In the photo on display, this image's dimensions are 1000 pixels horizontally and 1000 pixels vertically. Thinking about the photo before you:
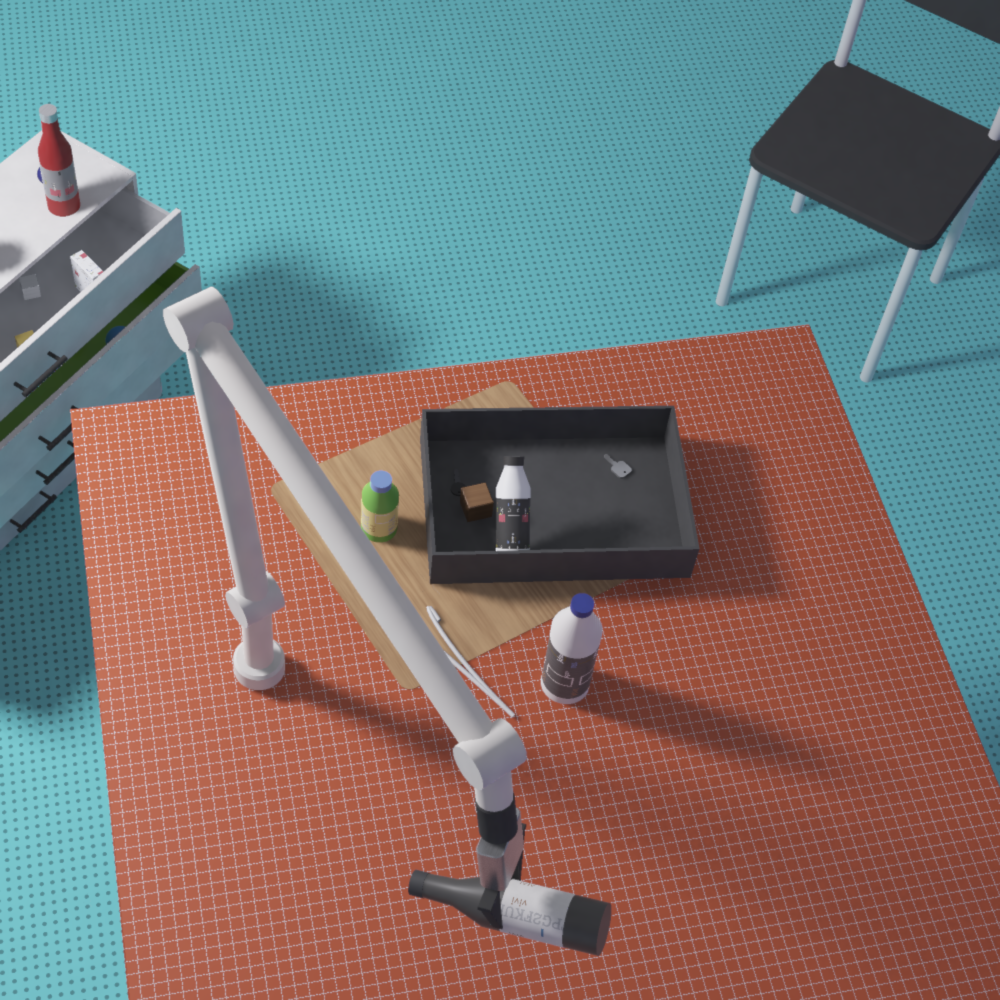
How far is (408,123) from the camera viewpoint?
172.61 inches

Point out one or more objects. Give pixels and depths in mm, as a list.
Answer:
- bottle (572, 651): 2311 mm
- key (618, 467): 2660 mm

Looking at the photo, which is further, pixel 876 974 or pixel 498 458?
pixel 498 458

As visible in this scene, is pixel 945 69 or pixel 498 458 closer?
pixel 498 458

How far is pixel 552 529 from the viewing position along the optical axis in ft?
8.492

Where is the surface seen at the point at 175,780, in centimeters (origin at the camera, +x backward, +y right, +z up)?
(-231.3, -42.6, -36.8)

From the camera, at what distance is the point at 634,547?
8.469 feet

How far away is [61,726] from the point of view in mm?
3348

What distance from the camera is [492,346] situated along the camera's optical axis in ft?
13.070

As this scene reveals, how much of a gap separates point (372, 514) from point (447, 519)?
13.4 centimetres

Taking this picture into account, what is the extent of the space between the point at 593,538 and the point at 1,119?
2.376 meters

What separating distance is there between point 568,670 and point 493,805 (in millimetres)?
510

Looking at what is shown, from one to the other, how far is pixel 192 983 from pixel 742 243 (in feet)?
7.622

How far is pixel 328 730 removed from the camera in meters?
2.373

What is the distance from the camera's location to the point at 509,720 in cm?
240.4

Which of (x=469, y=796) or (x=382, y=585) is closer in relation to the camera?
(x=382, y=585)

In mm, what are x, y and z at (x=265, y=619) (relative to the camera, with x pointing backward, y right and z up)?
(-2284, -304, -155)

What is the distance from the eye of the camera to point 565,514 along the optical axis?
260.6cm
